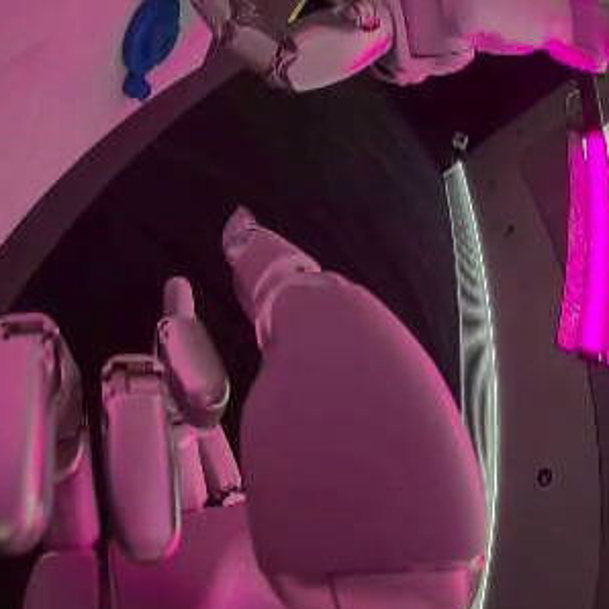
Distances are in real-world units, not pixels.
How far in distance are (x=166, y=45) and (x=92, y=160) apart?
125 millimetres

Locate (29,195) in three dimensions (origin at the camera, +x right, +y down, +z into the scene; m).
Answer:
(-0.197, -0.074, 0.130)

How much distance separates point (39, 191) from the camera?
0.14 metres

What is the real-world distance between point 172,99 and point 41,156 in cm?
23.3

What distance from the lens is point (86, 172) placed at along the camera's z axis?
8.34 inches

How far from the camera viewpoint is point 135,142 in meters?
0.28

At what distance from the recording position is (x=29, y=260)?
168mm

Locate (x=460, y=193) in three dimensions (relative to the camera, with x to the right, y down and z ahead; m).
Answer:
(1.598, -0.911, 2.536)

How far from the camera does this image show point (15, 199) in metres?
0.12

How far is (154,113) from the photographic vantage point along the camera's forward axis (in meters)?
0.29

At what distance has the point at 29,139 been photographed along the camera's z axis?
0.11m

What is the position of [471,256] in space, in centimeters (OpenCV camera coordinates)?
(147.4, -35.8, 223.0)

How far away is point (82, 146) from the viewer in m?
0.17

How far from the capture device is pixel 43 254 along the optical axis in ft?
0.62

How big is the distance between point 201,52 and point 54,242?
25.6cm
